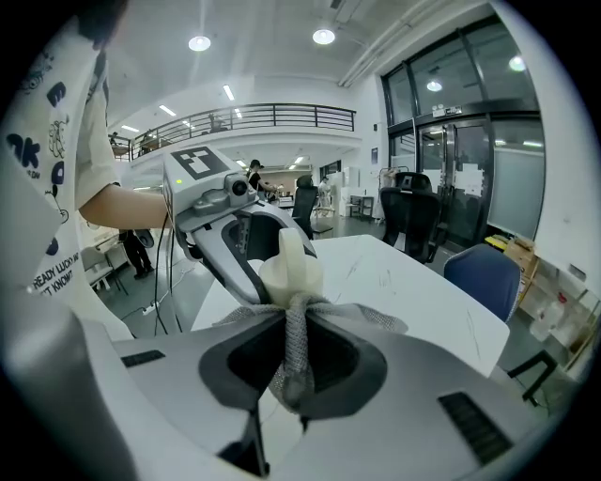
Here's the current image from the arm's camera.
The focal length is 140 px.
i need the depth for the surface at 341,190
Close to 14.5 ft.

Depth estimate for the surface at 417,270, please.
It's about 1.3 ft away.

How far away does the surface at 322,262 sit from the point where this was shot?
1.6 ft, roughly.

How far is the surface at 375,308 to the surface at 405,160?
Somewhere around 13.2 ft.

